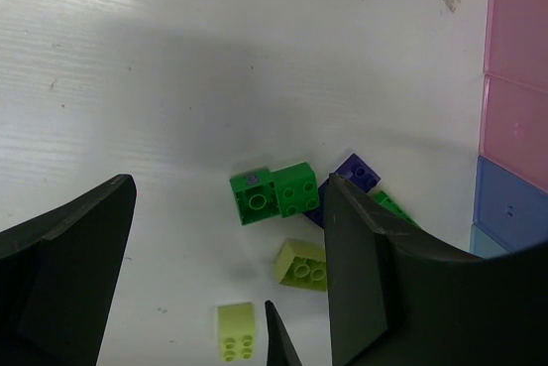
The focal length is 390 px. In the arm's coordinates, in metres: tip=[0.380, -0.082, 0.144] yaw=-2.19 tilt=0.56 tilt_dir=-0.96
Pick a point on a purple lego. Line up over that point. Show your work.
Purple lego: at (355, 169)
Going straight down, the gripper lands at: (184, 100)
Gap right in the image ~ 0.130 m
Gap up in the image ~ -0.057 m
Image right, in the arm's axes = (cos(yaw), sin(yaw)) = (cos(-2.19), sin(-2.19)) = (-0.580, -0.814)
Image up, in the arm's axes = (-sin(yaw), cos(yaw)) = (0.814, -0.580)
Move = gap right * image right + gap up * image up = 0.130 * (-0.580, -0.814) + (-0.057) * (0.814, -0.580) = (-0.122, -0.073) m
New position = tip + move = (0.380, -0.082) + (-0.122, -0.073) = (0.258, -0.155) m
Distance to move = sqrt((-0.122)**2 + (-0.073)**2) = 0.142 m
Lined up before the move (within 0.02 m)? 0.142 >= 0.02, so no
